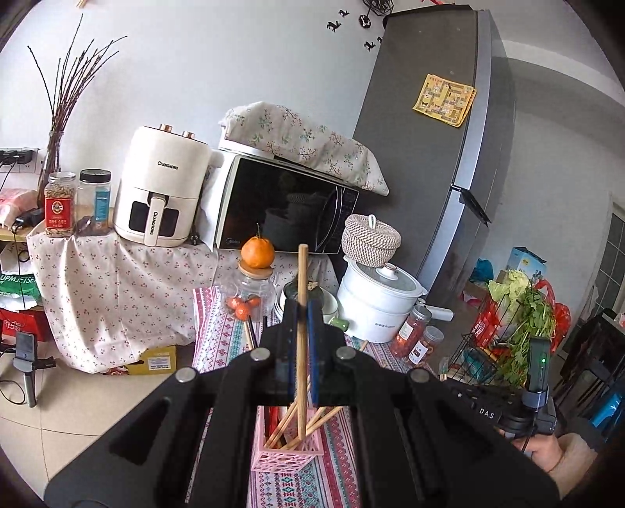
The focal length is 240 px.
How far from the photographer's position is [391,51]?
849 millimetres

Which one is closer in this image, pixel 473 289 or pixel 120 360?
pixel 120 360

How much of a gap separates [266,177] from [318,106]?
570 millimetres

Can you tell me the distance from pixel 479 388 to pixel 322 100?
109.6cm

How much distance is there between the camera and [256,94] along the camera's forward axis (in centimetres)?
76.4

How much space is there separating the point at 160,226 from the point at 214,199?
158 mm

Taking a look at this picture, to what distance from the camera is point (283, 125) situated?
1.735ft

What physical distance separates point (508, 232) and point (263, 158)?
293.3 centimetres

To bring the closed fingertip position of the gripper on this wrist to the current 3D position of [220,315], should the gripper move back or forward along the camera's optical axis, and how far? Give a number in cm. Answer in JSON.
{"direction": "forward", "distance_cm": 40.7}

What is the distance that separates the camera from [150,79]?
521mm

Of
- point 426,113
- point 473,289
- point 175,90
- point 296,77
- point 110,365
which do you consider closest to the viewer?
point 110,365

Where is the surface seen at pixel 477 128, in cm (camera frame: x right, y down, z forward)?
(61.8, -41.3, 59.8)

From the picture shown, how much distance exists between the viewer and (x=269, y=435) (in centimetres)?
23.8

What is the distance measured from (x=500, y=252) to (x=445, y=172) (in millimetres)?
2328

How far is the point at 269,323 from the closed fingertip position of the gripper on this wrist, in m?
0.477

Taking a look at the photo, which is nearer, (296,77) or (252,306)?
(252,306)

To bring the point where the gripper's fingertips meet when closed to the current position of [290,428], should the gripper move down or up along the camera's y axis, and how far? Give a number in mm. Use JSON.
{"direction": "down", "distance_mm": 218}

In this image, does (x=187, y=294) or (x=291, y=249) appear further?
(x=291, y=249)

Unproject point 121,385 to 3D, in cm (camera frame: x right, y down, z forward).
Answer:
(-54.4, 41.9, 47.7)

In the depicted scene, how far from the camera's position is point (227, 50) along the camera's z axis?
2.021 ft

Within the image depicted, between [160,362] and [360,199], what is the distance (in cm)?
98.4

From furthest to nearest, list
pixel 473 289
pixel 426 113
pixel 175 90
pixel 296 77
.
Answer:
pixel 473 289
pixel 296 77
pixel 426 113
pixel 175 90

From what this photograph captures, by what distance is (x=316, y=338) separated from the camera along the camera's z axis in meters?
0.084

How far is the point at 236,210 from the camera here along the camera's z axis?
58.1cm

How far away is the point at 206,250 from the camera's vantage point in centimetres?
63.6

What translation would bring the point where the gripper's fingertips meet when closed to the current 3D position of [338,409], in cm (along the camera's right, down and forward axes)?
(4.4, 16.1, 10.6)

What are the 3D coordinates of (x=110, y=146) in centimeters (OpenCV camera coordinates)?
(-61.9, -32.1, 54.2)
